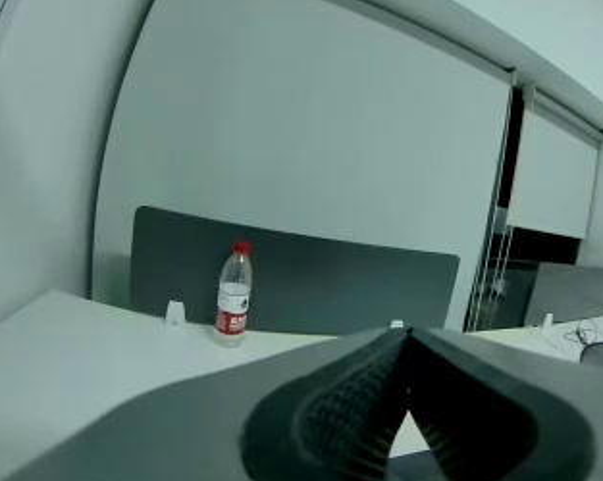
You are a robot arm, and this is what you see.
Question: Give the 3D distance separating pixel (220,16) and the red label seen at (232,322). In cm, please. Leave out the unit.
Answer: 79.6

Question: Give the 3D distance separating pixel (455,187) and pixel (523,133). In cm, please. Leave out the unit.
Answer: 48.1

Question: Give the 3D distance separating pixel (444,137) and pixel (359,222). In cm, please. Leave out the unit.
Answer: 41.1

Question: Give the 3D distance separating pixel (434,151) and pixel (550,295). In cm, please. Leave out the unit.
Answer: 69.0

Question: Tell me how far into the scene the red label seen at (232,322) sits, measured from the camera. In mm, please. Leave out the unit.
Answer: 641

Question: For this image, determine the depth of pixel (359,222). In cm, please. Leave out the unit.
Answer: 87.8

